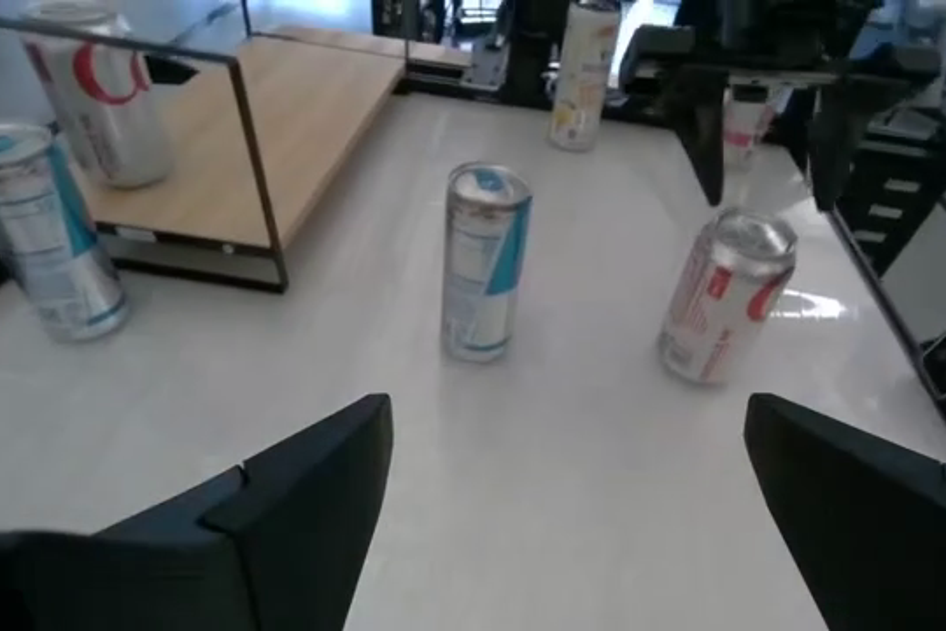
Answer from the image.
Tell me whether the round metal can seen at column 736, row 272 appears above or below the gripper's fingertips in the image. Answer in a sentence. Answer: In the image, the round metal can seen at column 736, row 272 is above the gripper's fingertips.
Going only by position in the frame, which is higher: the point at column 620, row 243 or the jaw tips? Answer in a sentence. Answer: The point at column 620, row 243 is higher in the frame.
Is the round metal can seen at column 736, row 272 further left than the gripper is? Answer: No
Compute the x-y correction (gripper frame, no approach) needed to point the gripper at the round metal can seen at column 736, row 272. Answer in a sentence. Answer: The in-plane displacement from the gripper axis to the round metal can seen at column 736, row 272 amounts to 13.2 centimeters to the right and 4.2 centimeters down.
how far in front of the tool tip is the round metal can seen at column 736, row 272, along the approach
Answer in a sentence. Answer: For the fingertips to be even with the round metal can seen at column 736, row 272, the arm must advance 26.5 centimeters.
